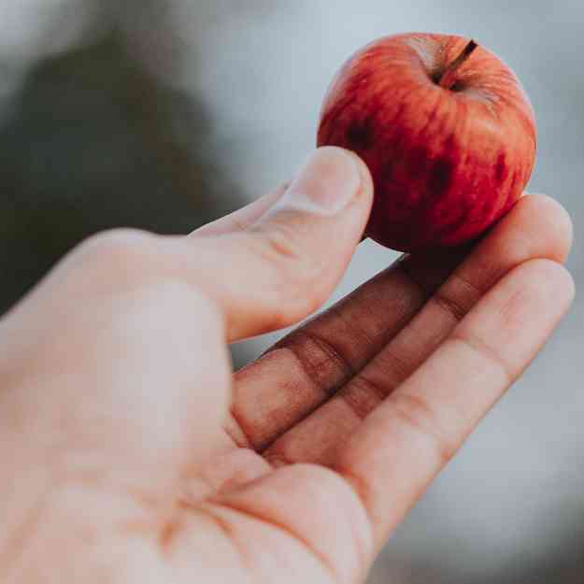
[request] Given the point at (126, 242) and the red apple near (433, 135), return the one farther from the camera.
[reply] The red apple near (433, 135).
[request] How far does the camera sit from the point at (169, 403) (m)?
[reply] 0.197m.
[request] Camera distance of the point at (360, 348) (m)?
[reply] 0.267m.
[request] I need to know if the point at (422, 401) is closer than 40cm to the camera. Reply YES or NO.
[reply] YES.
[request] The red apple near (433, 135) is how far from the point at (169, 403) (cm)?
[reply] 7.3cm.
